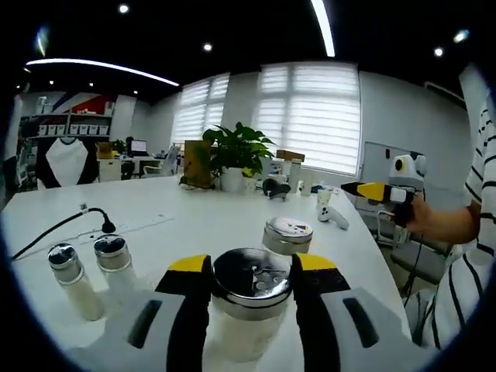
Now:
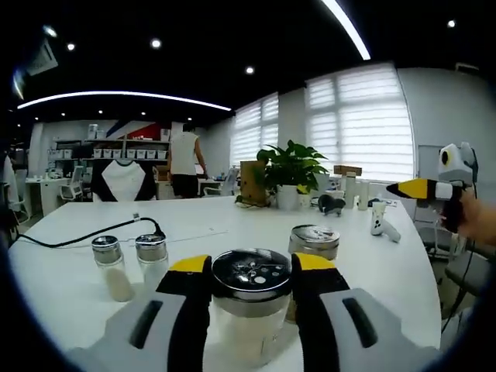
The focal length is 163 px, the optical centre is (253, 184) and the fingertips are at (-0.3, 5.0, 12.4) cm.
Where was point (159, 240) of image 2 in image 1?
[119, 243]
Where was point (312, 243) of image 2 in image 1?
[289, 237]
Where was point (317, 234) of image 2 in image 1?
[292, 228]
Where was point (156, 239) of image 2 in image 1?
[116, 240]
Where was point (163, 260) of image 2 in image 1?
[127, 266]
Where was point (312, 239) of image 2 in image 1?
[289, 233]
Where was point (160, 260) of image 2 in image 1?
[124, 266]
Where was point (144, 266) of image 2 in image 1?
[108, 275]
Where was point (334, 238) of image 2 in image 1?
[308, 232]
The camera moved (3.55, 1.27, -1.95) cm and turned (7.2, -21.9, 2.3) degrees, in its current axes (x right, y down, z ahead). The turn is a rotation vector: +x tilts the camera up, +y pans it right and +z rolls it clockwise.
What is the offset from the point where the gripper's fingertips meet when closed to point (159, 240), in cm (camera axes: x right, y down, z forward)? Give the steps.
Match in image 1: (119, 243)
Lens distortion: too large to triangulate
Depth ≈ 18.1 cm
Right of the camera ≈ -12.5 cm
Down from the camera ≈ 7.5 cm
From the fingertips = (right, down, depth) − fingertips = (-12.5, 7.5, 18.1) − (-0.3, 5.0, 12.4) = (-12.2, 2.5, 5.7) cm
Between the fingers? no
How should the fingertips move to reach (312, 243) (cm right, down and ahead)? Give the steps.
Match in image 1: (289, 237)
Lens distortion: small
With the camera's turn undone = (289, 237) rotated by (-7.2, 21.9, -2.3) degrees = (373, 271)
Shift in x = 373 − 312 = 61 px
Pixels from centre = 373 − 253 = 120 px
Depth = (focal length × move right − pixels from centre × move ahead) / shift = (163 × 3.55 − 120 × (-1.95)) / 61 = (578.65 − (-234)) / 61 = 812.65 / 61 = 13.3 cm
Right of the camera ≈ 5.4 cm
Down from the camera ≈ 5.4 cm
From the fingertips = (right, down, depth) − fingertips = (5.4, 5.4, 13.3) − (-0.3, 5.0, 12.4) = (5.7, 0.4, 0.9) cm
Between the fingers? no
